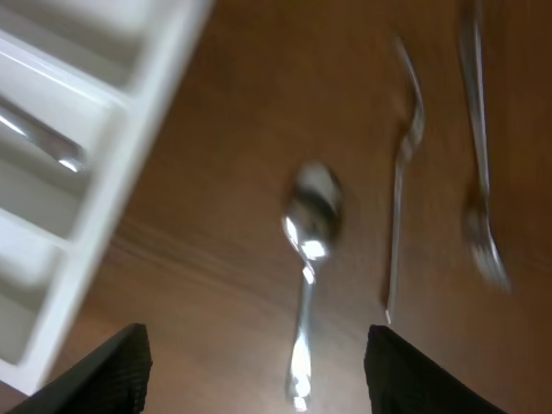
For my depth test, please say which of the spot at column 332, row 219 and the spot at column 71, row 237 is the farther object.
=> The spot at column 332, row 219.
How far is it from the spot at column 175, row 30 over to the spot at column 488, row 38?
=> 202 mm.
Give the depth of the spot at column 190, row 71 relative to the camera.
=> 259 mm.
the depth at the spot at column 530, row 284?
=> 280 mm.
